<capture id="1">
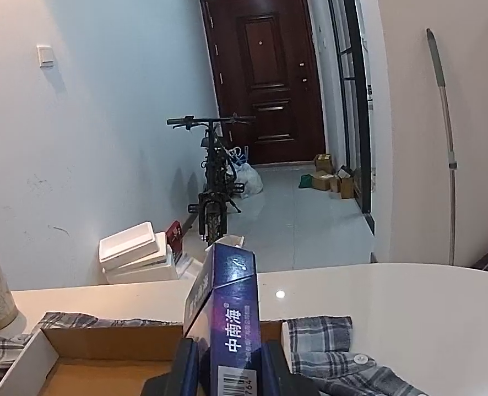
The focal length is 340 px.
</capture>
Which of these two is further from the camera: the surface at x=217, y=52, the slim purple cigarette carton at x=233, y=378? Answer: the surface at x=217, y=52
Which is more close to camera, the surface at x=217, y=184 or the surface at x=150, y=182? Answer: the surface at x=150, y=182
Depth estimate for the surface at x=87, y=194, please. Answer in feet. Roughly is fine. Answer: 4 ft
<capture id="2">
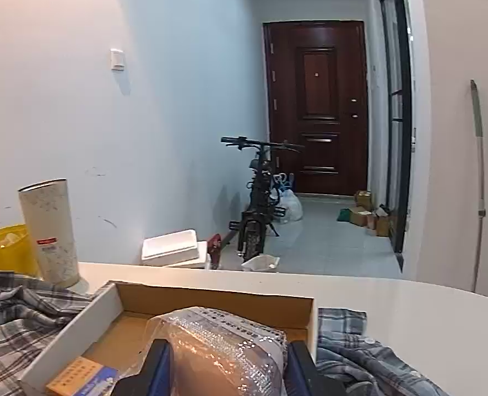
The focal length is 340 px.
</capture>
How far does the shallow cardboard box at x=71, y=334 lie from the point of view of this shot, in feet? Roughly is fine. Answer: 1 ft
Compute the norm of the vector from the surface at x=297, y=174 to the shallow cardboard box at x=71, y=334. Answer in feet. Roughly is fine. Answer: 13 ft
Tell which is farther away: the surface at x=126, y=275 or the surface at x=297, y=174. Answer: the surface at x=297, y=174
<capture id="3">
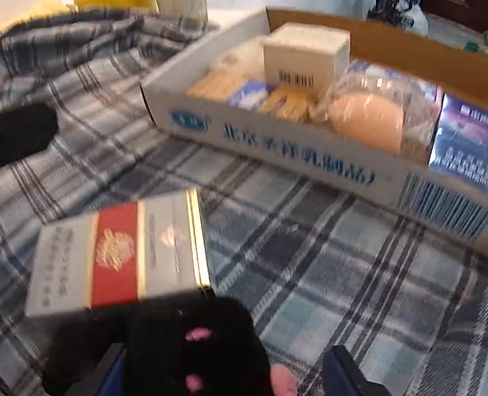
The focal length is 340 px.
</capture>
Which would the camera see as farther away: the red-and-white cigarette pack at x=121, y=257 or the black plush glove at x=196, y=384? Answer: the red-and-white cigarette pack
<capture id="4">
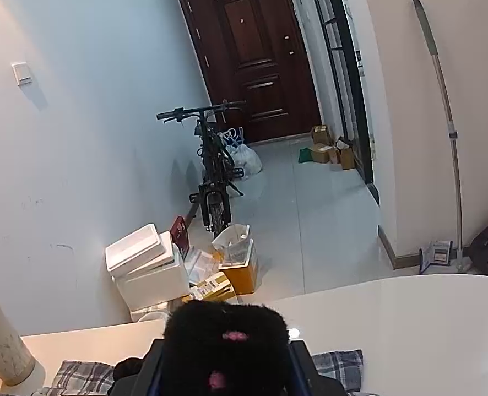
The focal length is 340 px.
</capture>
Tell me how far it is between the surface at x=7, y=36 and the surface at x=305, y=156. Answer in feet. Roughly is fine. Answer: 9 ft
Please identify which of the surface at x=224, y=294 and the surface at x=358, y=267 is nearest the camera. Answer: the surface at x=224, y=294
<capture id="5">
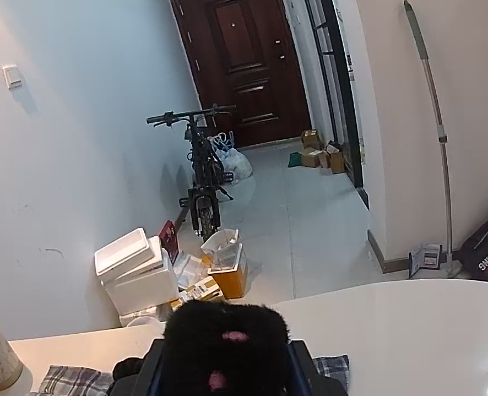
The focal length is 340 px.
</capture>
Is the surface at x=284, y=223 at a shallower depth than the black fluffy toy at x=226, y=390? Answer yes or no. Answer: no
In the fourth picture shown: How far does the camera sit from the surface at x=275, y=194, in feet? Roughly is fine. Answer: 9 ft
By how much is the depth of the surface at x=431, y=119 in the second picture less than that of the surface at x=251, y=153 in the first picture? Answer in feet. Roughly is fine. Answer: 9 ft
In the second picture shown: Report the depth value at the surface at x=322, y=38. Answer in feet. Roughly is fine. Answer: 12 ft
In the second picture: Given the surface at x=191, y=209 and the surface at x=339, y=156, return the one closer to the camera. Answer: the surface at x=191, y=209
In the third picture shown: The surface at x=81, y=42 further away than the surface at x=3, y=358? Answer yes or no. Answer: yes
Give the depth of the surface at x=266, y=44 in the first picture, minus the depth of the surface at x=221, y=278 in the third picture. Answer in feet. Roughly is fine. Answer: 12 ft
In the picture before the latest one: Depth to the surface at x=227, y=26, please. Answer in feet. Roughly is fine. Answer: 12 ft
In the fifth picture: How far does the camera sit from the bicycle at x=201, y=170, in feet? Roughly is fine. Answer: 8 ft
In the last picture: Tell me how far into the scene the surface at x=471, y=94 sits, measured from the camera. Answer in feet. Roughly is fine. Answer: 4 ft
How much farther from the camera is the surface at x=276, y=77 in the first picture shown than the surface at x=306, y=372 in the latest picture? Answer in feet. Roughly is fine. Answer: 12 ft
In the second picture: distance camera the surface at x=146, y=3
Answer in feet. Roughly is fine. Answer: 5 ft
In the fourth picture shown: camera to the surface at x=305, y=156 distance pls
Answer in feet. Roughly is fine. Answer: 11 ft
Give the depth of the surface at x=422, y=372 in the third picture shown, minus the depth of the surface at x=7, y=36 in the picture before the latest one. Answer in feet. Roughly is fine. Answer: -3 ft
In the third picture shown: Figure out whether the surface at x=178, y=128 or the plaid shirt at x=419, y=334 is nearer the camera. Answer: the plaid shirt at x=419, y=334
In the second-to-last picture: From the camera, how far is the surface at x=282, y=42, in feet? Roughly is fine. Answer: 12 ft
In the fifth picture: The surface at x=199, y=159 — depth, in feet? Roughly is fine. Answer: 8 ft
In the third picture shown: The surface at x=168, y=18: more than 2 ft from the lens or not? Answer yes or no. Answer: no
